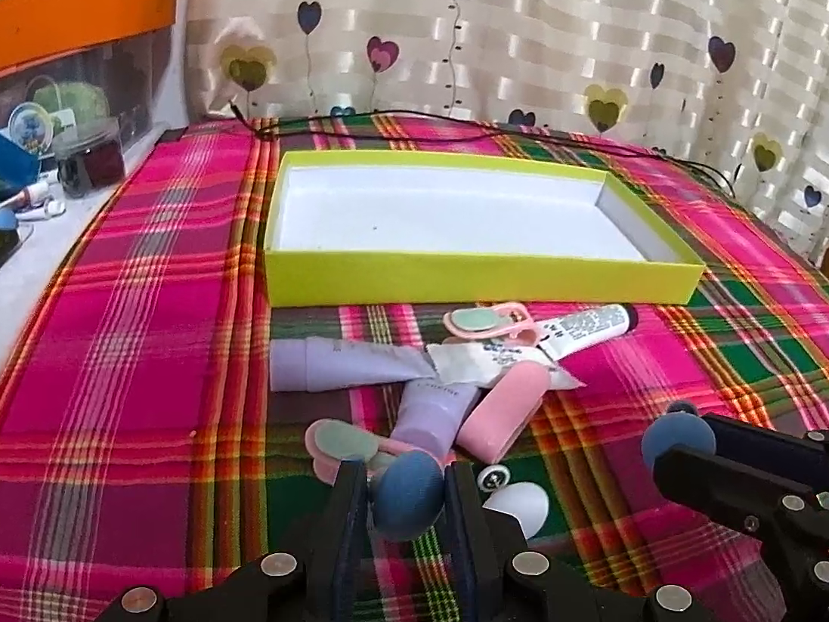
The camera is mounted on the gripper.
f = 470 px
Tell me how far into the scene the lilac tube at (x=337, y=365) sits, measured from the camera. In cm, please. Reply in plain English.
The range from the camera to the lilac tube at (x=337, y=365) is 19.4 cm.
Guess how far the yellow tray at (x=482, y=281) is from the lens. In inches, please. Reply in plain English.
Relative to the camera, the yellow tray at (x=482, y=281) sits at a depth of 10.0 in.
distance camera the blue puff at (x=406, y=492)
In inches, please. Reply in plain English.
The blue puff at (x=406, y=492) has a depth from the camera of 4.6 in.
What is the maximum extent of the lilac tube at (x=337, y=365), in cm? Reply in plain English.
The maximum extent of the lilac tube at (x=337, y=365) is roughly 7.1 cm.
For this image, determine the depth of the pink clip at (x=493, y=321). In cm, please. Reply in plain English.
The pink clip at (x=493, y=321) sits 22.2 cm from the camera.
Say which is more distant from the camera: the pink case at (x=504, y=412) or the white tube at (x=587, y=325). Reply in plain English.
When the pink case at (x=504, y=412) and the white tube at (x=587, y=325) are compared by camera distance, the farther is the white tube.
